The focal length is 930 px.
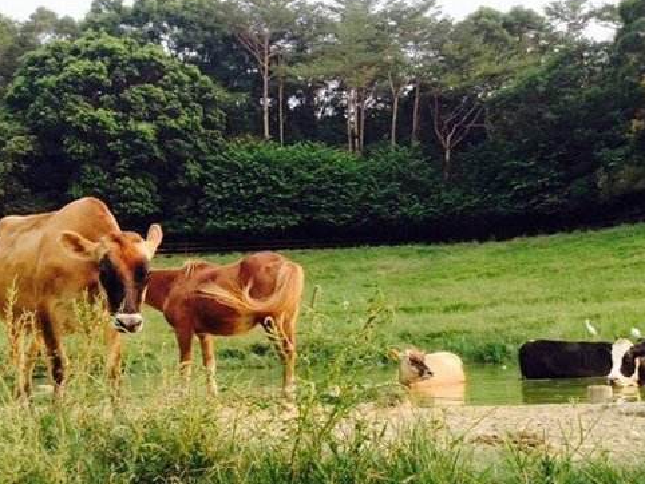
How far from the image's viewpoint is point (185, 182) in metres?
43.9

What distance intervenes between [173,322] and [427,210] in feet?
117

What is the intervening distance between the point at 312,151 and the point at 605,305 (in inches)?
1139

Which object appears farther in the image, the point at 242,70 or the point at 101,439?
the point at 242,70

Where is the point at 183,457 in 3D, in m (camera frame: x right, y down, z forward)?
(-0.67, 1.05, 4.52)

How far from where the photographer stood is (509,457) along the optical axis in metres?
4.20

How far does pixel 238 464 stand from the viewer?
4359 millimetres

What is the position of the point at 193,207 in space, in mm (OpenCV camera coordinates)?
(-6122, -1617, 44300)

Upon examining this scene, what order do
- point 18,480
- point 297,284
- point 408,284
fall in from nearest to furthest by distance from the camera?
point 18,480, point 297,284, point 408,284

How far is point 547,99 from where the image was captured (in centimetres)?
4337

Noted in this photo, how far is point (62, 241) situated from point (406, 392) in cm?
319

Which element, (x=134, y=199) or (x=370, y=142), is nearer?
(x=134, y=199)

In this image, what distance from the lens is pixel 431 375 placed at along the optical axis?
35.9 feet

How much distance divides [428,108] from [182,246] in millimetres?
17198

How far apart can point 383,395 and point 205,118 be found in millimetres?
43488

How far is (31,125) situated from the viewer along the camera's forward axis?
43267 millimetres

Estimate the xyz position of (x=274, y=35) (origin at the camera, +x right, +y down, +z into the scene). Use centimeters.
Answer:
(-272, -1186, 5372)

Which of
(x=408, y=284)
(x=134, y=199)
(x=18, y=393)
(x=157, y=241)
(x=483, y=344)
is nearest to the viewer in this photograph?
(x=18, y=393)

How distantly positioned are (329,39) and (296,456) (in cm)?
4949

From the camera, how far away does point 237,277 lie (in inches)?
359

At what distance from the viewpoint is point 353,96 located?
52224 mm

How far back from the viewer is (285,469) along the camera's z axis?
13.9ft

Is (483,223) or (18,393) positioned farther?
(483,223)
